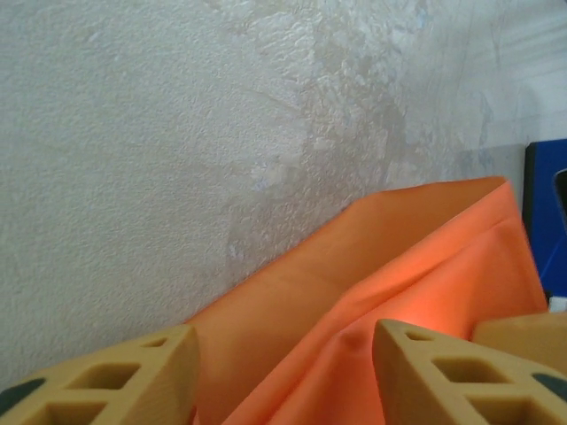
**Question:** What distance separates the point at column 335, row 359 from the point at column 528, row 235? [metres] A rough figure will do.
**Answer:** Roughly 0.32 metres.

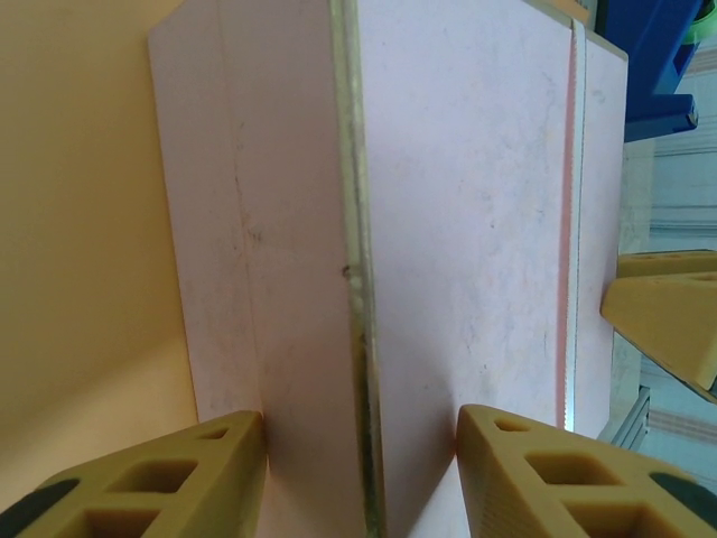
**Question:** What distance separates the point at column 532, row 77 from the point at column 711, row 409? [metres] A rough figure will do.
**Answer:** Roughly 0.76 metres.

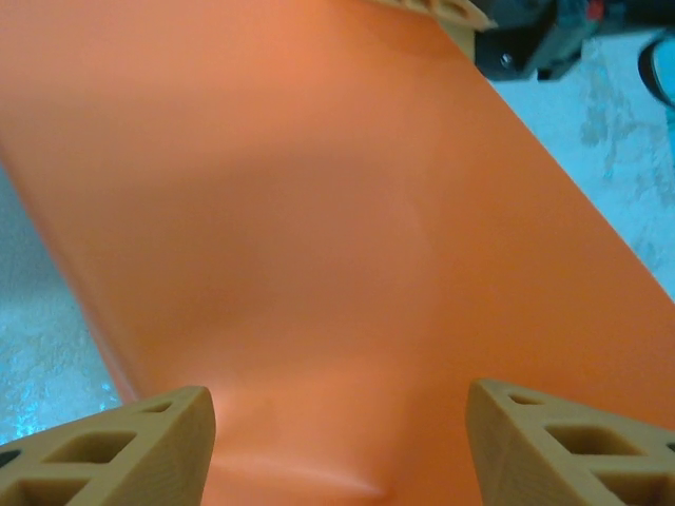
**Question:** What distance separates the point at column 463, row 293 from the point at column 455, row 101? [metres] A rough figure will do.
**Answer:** Roughly 0.07 metres.

